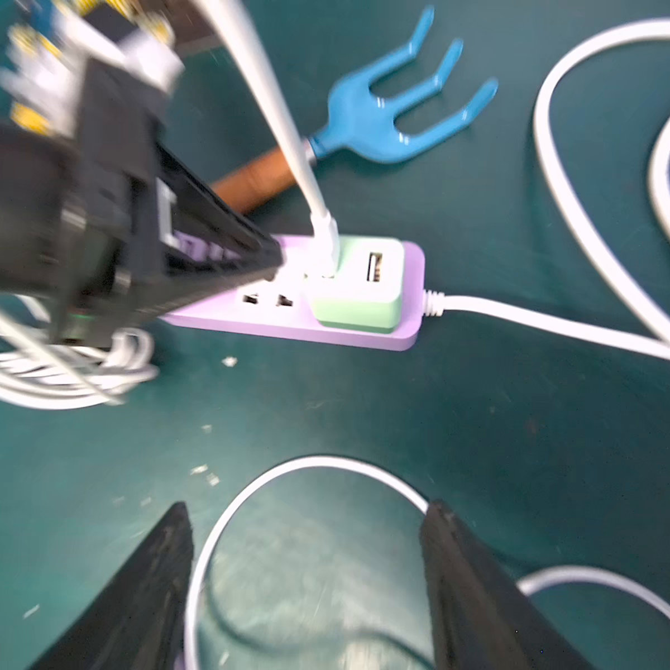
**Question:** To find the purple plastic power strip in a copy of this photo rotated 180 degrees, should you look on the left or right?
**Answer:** right

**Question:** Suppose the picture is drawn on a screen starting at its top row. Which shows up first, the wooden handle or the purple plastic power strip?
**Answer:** the wooden handle

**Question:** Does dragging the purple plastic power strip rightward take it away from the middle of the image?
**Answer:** no

